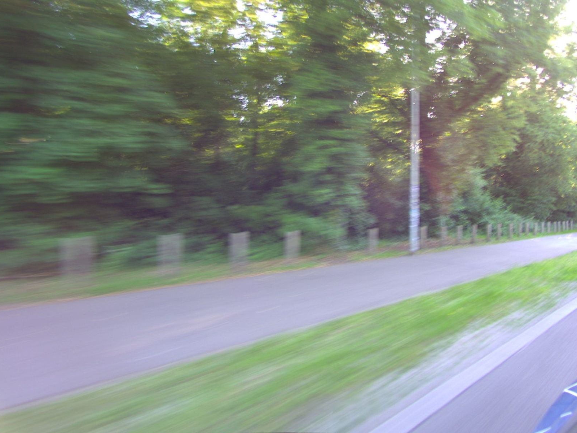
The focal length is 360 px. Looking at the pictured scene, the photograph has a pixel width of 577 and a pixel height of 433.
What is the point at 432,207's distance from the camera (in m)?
18.0

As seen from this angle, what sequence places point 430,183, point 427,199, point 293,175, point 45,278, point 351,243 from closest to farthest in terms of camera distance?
point 45,278 < point 351,243 < point 293,175 < point 430,183 < point 427,199

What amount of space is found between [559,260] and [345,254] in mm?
6579

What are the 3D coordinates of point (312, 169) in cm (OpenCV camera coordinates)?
(71, -135, 1068)

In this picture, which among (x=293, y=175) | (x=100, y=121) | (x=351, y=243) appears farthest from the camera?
(x=293, y=175)

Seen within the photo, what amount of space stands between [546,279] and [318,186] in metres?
5.92

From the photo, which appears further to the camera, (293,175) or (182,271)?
(293,175)

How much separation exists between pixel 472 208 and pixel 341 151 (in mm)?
16321

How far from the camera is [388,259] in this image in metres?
10.6

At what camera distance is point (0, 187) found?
7389 millimetres

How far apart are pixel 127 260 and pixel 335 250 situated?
569 centimetres

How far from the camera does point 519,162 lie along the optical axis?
28.7 metres

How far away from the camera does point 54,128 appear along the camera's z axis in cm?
698

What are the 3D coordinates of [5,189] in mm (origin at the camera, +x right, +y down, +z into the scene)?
(-5828, -524, 7351)

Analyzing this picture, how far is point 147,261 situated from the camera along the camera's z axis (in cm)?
834

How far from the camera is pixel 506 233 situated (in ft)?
71.2

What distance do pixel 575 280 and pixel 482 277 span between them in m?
2.26

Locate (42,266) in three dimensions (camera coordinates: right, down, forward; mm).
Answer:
(-5016, 974, 7316)

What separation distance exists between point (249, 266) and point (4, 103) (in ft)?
21.1

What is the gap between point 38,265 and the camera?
267 inches

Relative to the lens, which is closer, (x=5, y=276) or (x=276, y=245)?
(x=5, y=276)

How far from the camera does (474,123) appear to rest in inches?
708

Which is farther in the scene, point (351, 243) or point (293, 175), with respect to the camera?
point (293, 175)
